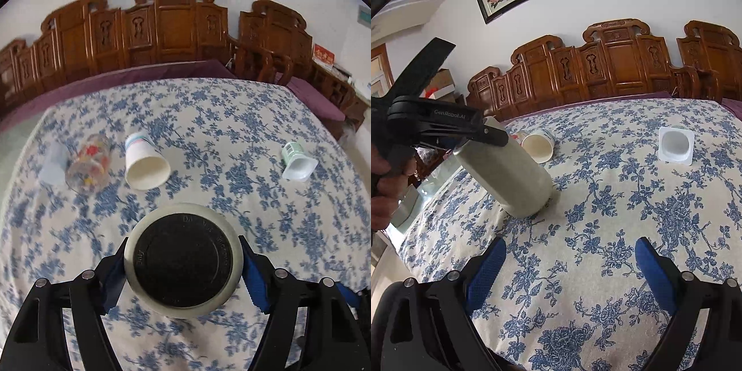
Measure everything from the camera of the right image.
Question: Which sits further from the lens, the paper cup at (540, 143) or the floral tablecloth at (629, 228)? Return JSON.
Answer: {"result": "paper cup"}

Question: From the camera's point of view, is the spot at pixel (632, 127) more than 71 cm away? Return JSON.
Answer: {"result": false}

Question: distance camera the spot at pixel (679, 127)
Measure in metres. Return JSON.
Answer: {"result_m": 0.343}

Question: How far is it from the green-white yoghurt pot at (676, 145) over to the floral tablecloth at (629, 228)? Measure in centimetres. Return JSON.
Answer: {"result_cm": 17.5}

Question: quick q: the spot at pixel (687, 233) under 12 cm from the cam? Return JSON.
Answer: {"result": false}

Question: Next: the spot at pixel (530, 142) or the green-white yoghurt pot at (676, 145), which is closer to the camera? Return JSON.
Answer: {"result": "green-white yoghurt pot at (676, 145)"}

